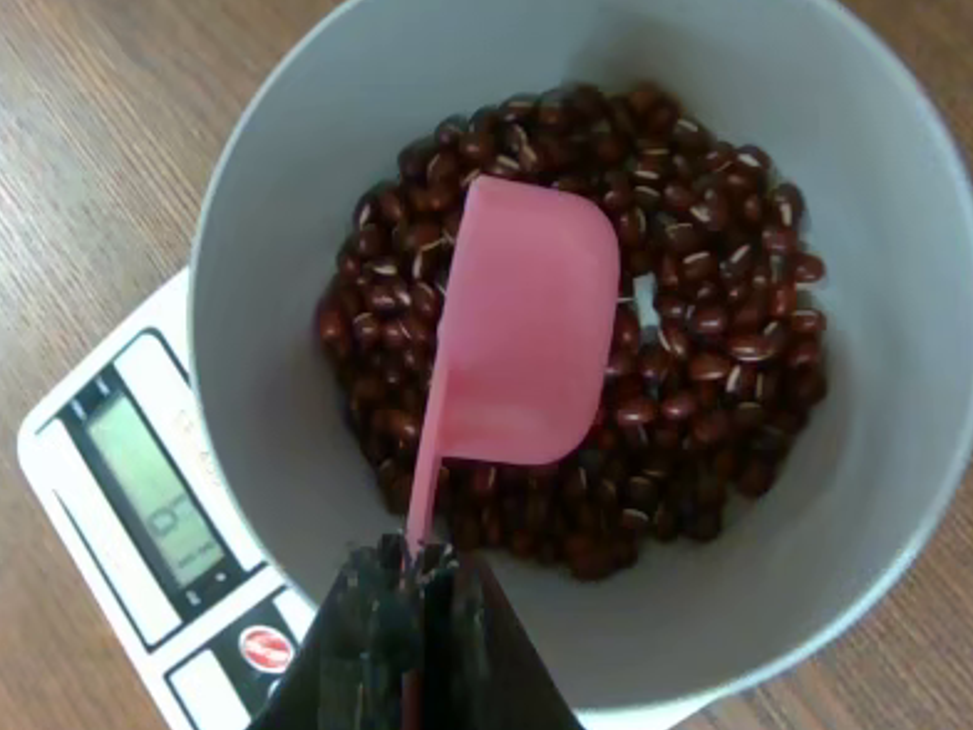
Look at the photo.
tip-to-bowl near (606, 3) offset ... Right: 1.2 inches, up: 2.4 inches and forward: 3.0 inches
the pink scoop near (534, 264) side relative to gripper (left/right) ... Right
fingertip plane to the pink scoop near (534, 264) ... 1.4 inches
forward gap from the jaw tips along the tool axis to the scale near (209, 619) ... 3.1 inches
the scale near (209, 619) left/right of gripper ... Left
the scale near (209, 619) above/below tool axis (wrist cam) ... Down: 3.4 inches
